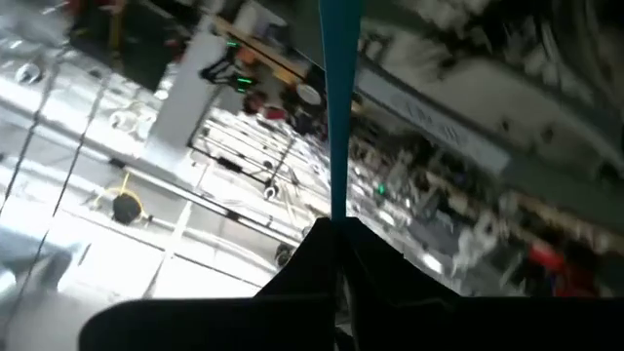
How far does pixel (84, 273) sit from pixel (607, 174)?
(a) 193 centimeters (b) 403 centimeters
b

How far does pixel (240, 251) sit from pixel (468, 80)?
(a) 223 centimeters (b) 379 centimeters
b

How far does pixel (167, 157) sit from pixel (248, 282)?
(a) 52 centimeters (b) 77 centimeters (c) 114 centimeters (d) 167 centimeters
d

